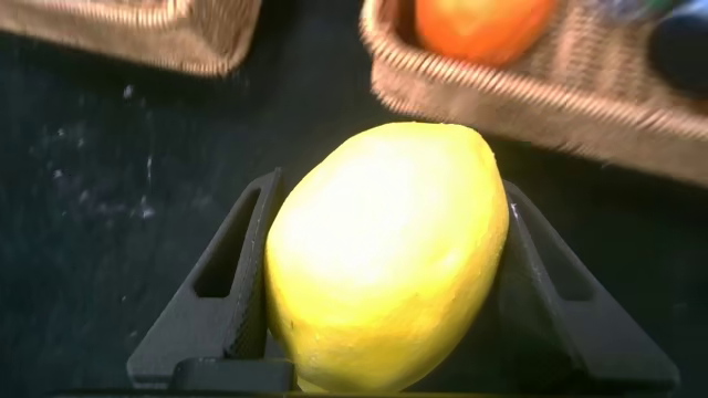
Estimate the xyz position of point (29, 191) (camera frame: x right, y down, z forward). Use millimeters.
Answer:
(-239, -8, 263)

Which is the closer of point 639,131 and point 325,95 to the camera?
point 639,131

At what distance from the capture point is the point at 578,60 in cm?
21.8

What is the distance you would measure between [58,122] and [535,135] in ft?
1.092

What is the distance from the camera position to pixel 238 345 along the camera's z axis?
0.239 ft

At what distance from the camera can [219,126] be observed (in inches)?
9.81

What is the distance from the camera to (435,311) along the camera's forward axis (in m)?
0.080

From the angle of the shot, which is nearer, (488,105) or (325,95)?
(488,105)

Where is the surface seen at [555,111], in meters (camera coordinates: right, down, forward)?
(0.096, -0.043, 0.168)

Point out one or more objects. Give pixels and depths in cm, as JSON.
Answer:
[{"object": "yellow oval lemon", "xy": [386, 250], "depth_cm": 7.9}]

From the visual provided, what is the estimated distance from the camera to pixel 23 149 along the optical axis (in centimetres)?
26.7

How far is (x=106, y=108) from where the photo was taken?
0.857 feet

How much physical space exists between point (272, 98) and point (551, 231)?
0.201m

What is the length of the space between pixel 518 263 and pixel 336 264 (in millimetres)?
48

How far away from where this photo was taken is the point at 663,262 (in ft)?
0.683

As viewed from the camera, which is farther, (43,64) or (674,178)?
(43,64)

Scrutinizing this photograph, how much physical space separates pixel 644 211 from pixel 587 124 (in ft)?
0.275

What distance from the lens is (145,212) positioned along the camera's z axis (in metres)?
0.250
